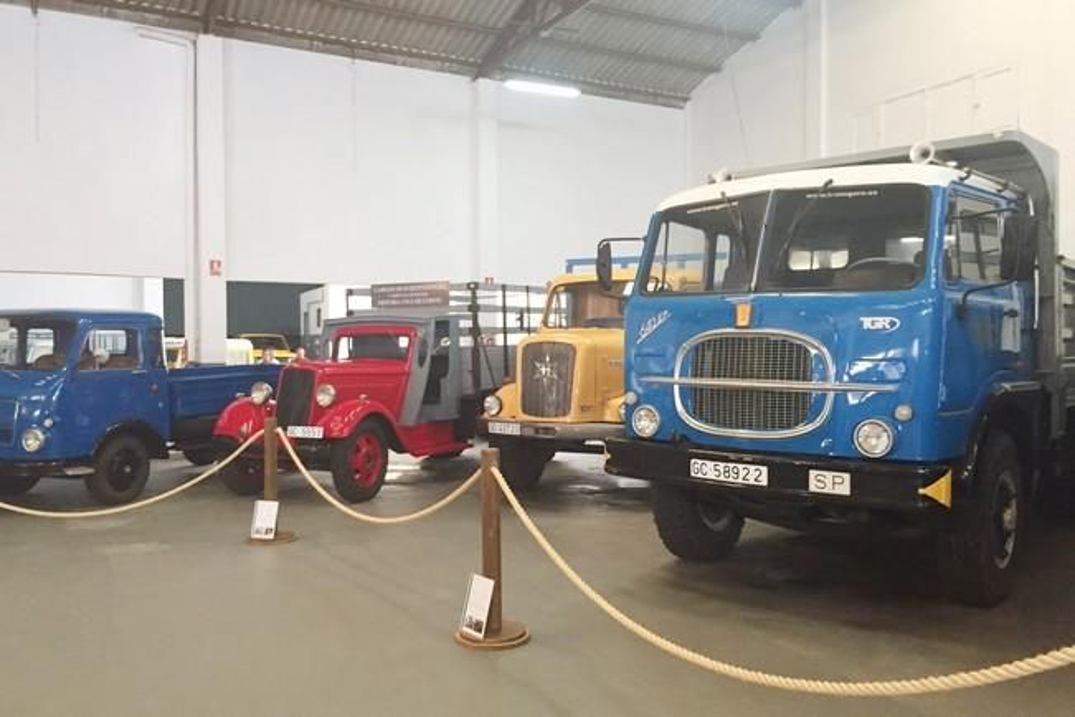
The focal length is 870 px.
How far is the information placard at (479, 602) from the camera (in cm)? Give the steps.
Edges: (483, 575), (470, 638)
Physical size ≈ 29.9 cm
Size in pixels = sqrt((483 - 470)^2 + (638 - 575)^2) = 64 px
Distance = focal length * physical size / size in pixels = 870 * 29.9 / 64 = 406.5 cm
